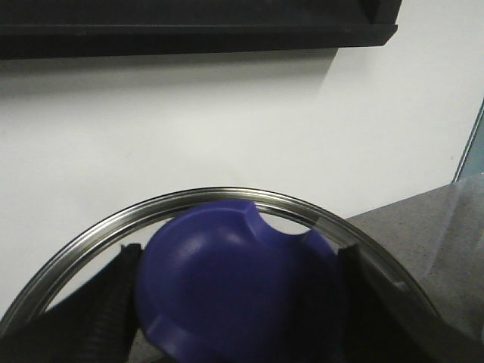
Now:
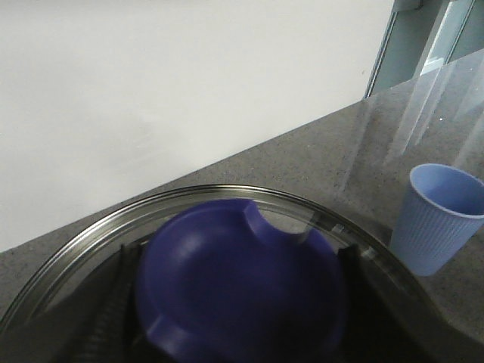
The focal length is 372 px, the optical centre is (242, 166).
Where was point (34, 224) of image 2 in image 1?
hidden
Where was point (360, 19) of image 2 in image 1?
[449, 111]
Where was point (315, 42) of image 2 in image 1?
[404, 131]
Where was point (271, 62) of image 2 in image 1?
[362, 148]
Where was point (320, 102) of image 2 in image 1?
[407, 183]
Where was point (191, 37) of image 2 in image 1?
[297, 128]
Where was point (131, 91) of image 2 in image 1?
[246, 169]
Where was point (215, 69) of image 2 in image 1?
[313, 153]
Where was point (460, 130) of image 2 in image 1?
out of view
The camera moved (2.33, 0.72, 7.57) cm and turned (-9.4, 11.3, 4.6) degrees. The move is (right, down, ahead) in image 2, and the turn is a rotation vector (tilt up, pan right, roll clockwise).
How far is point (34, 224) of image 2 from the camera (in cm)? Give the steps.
Same point in image 1: hidden, so can't triangulate
Depth ~ 38.5 cm
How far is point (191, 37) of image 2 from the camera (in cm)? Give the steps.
Same point in image 1: (297, 128)
Lens distortion: small
Without the rotation = (297, 128) rotated by (9.4, -11.3, -4.6) degrees = (218, 64)
Disparity in x = 218 - 191 = 27 px
Pixels from centre = 218 - 242 = -24 px
Depth = (focal length * move right - pixels from centre * move ahead) / disparity = (372 * 2.33 - (-24) * 7.57) / 27 = (866.76 - (-181.68)) / 27 = 1048.44 / 27 = 38.8 cm
